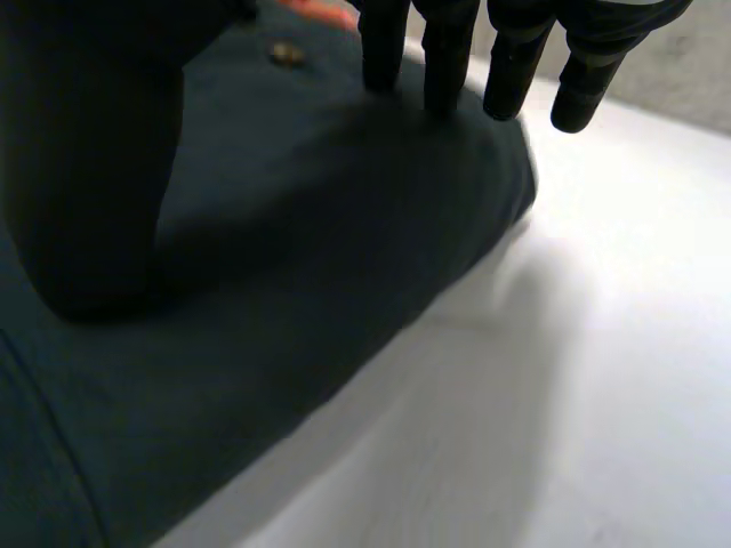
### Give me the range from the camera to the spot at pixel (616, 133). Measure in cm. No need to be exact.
From the viewpoint of this photo, the spot at pixel (616, 133) is 46 centimetres away.

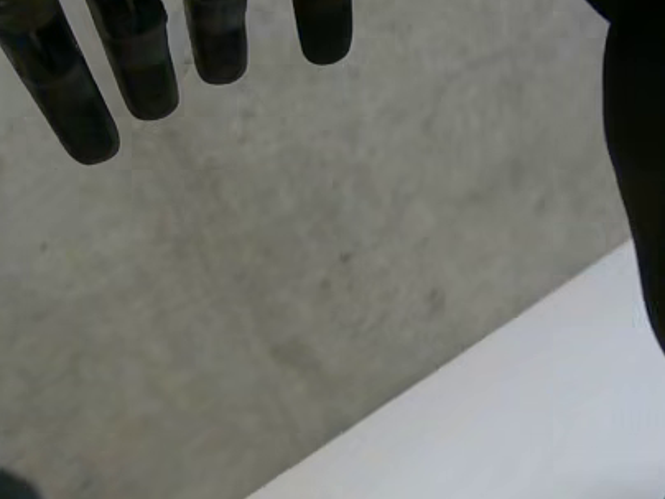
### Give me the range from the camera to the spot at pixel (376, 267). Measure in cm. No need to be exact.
From the viewpoint of this photo, the spot at pixel (376, 267) is 74 centimetres away.

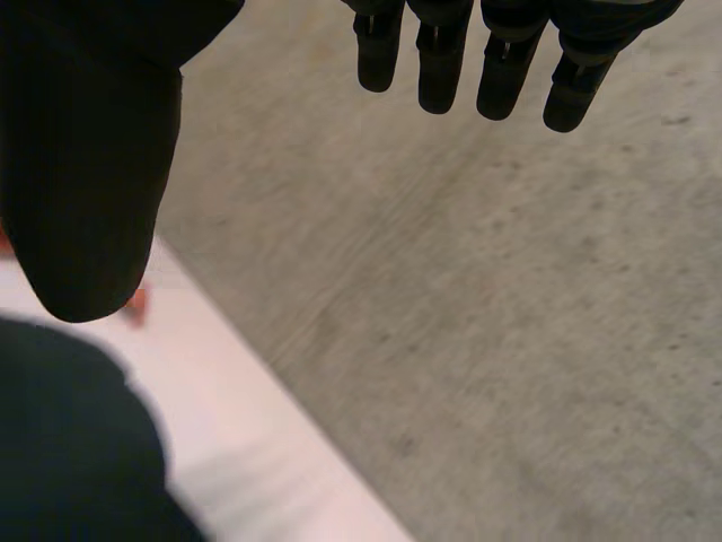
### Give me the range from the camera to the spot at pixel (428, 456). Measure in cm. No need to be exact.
From the viewpoint of this photo, the spot at pixel (428, 456) is 54 centimetres away.

